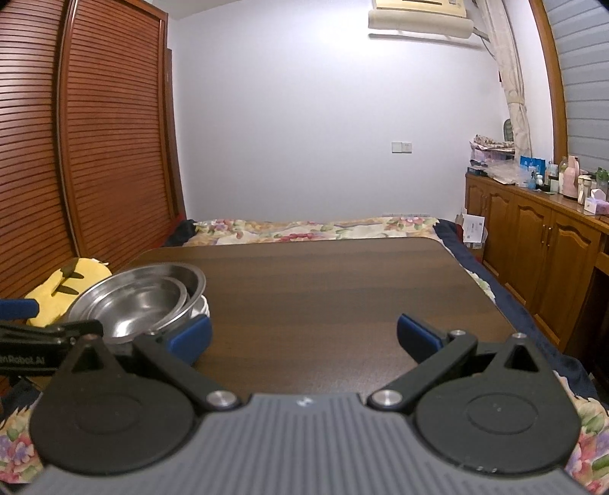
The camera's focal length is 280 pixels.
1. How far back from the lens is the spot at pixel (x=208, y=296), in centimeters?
38.6 centimeters
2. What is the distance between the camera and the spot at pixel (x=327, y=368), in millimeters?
244 millimeters
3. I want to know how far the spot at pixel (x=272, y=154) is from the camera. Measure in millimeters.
2139 millimeters
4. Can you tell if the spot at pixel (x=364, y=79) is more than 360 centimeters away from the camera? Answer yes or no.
No
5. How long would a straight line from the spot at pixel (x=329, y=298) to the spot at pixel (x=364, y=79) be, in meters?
2.064 meters
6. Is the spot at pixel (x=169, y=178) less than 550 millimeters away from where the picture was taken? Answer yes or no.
No
